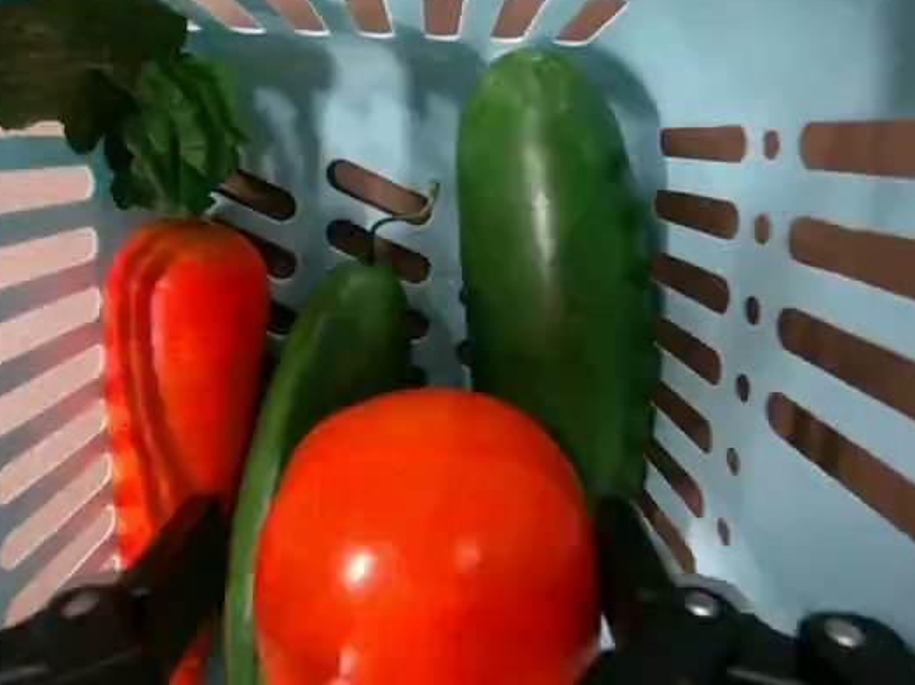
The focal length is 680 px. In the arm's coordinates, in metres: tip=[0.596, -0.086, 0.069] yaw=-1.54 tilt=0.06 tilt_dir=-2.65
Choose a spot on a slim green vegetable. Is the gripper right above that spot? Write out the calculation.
Slim green vegetable: at (345, 354)
Going straight down, the gripper lands at: (413, 505)
Error right in the picture ≈ -0.018 m
Error up in the picture ≈ 0.029 m
Picture right, in the arm's axes = (cos(yaw), sin(yaw)) = (cos(-1.54), sin(-1.54)) = (0.031, -1.000)
Picture up, in the arm's axes = (-sin(yaw), cos(yaw)) = (1.000, 0.031)
Move = error right × picture right + error up × picture up = -0.018 × (0.031, -1.000) + 0.029 × (1.000, 0.031) = (0.028, 0.019) m
Goal = tip + move = (0.596, -0.086) + (0.028, 0.019) = (0.624, -0.067) m
Length of the move = √(0.028² + 0.019²) = 0.034 m
Lined up (within 0.02 m)? 0.034 ≥ 0.02, so no
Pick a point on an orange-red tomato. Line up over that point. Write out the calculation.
Orange-red tomato: at (426, 553)
Going straight down, the gripper lands at: (413, 505)
Error right in the picture ≈ 0.003 m
Error up in the picture ≈ 0.013 m, ignoring height (the point only appears below the landing spot because of the viewpoint)
Picture right, in the arm's axes = (cos(yaw), sin(yaw)) = (cos(-1.54), sin(-1.54)) = (0.031, -1.000)
Picture up, in the arm's axes = (-sin(yaw), cos(yaw)) = (1.000, 0.031)
Move = error right × picture right + error up × picture up = 0.003 × (0.031, -1.000) + 0.013 × (1.000, 0.031) = (0.013, -0.003) m
Goal = tip + move = (0.596, -0.086) + (0.013, -0.003) = (0.609, -0.089) m
Length of the move = √(0.013² + (-0.003)²) = 0.013 m
Lined up to begin with (within 0.02 m)? 0.013 < 0.02, so yes
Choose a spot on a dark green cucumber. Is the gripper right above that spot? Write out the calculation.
Dark green cucumber: at (555, 223)
Going straight down, the gripper lands at: (413, 505)
Error right in the picture ≈ 0.035 m
Error up in the picture ≈ 0.063 m
Picture right, in the arm's axes = (cos(yaw), sin(yaw)) = (cos(-1.54), sin(-1.54)) = (0.031, -1.000)
Picture up, in the arm's axes = (-sin(yaw), cos(yaw)) = (1.000, 0.031)
Move = error right × picture right + error up × picture up = 0.035 × (0.031, -1.000) + 0.063 × (1.000, 0.031) = (0.064, -0.033) m
Goal = tip + move = (0.596, -0.086) + (0.064, -0.033) = (0.660, -0.119) m
Length of the move = √(0.064² + (-0.033)²) = 0.072 m
Lined up (within 0.02 m)? 0.072 ≥ 0.02, so no
